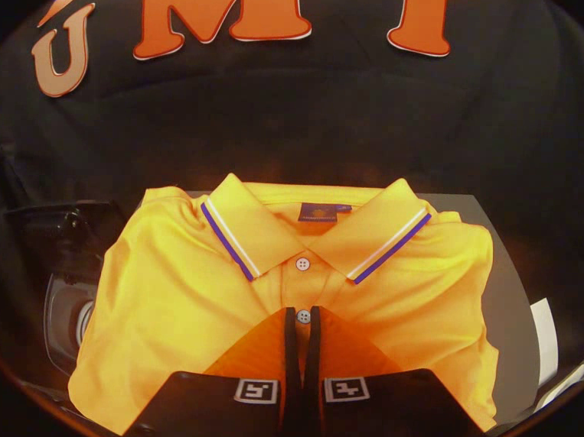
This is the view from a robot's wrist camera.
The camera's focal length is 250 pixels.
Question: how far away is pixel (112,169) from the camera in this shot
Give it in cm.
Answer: 61.4cm

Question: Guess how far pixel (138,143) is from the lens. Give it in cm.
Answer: 55.0cm

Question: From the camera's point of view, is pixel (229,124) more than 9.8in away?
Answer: yep

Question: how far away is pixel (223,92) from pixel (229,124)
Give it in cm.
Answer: 9.2cm

